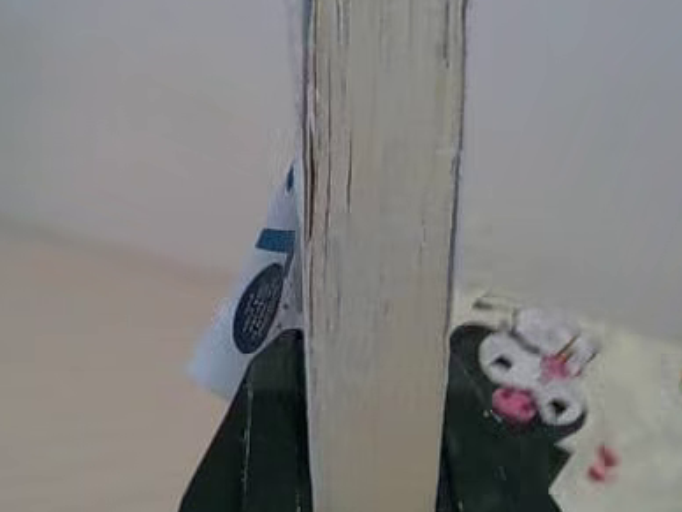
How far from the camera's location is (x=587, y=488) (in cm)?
61.8

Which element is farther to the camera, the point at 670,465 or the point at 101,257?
the point at 101,257

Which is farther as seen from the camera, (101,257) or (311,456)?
(101,257)

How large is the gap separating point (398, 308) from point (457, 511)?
0.02 metres

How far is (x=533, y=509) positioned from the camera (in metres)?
0.07

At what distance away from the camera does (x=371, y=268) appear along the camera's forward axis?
6.6 centimetres

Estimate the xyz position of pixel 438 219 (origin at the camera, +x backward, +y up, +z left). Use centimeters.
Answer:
(-6.7, 0.3, -0.9)

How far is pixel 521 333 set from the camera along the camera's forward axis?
2.522ft

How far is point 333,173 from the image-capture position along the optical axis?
66 mm

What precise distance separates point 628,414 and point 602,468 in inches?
3.66

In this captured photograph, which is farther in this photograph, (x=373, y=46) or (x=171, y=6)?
(x=171, y=6)

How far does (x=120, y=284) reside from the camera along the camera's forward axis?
81.5 centimetres

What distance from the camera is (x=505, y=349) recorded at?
744mm

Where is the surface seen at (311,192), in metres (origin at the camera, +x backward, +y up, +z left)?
(-0.067, 0.006, 0.003)

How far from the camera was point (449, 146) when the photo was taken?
0.07 meters

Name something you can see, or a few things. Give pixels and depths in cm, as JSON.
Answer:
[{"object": "book", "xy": [385, 197], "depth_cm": 6.7}]
